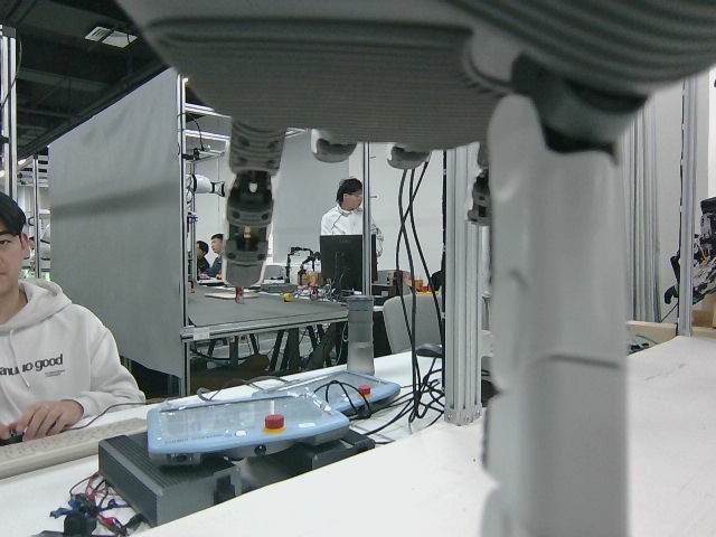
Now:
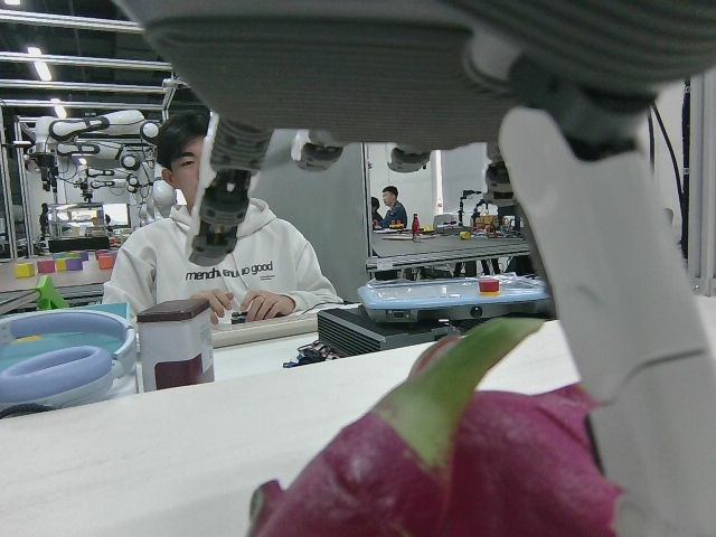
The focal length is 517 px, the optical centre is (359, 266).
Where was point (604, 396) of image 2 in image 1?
out of view
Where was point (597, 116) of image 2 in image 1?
on the gripper
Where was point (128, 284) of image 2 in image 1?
out of view
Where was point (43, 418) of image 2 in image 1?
out of view
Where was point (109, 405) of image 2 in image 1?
out of view
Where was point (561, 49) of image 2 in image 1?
on the gripper
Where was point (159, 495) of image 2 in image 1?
out of view
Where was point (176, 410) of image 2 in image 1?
out of view
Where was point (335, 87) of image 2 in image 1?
on the gripper
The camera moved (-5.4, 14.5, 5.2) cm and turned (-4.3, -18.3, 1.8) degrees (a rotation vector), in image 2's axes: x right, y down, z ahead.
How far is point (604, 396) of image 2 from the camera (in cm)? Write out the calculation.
In image 1: out of view, so can't triangulate
Estimated depth ≈ 7.3 cm
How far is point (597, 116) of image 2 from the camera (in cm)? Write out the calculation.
In image 1: it moves with the camera, so can't triangulate
Estimated depth ≈ 7.1 cm
